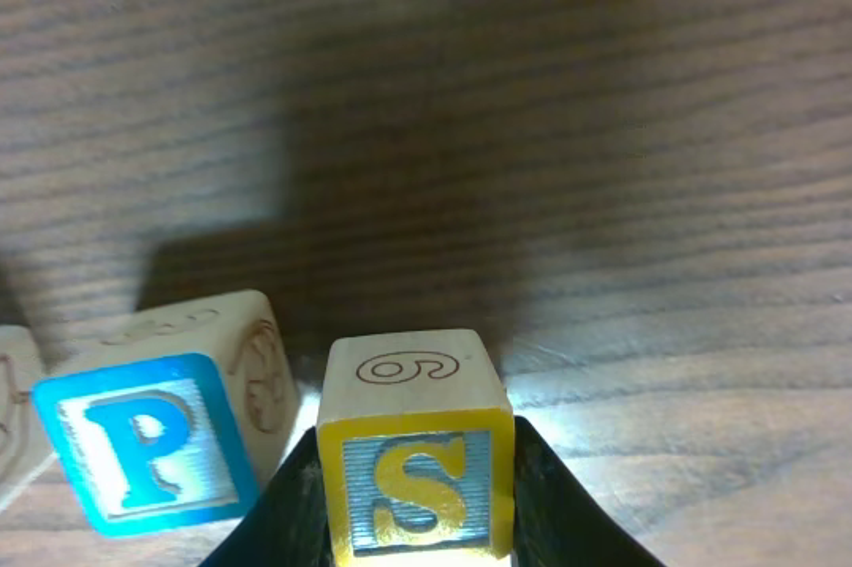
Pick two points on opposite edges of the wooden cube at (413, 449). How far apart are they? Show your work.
Actual size ≈ 2.9 cm
Opposite edges: (320, 450), (514, 448)
Size in pixels = √((514 − 320)² + (450 − 448)²) = 194 px
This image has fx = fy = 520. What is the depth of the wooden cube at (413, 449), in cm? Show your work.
Distance from the camera = focal length × actual size ÷ size in pixels = 520 × 2.9 ÷ 194 = 7.8 cm
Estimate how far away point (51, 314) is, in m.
0.105
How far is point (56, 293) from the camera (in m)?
0.103
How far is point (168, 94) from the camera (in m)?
0.092
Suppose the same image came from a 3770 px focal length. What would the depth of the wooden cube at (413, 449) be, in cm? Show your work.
Distance from the camera = focal length × actual size ÷ size in pixels = 3770 × 2.9 ÷ 194 = 56.4 cm
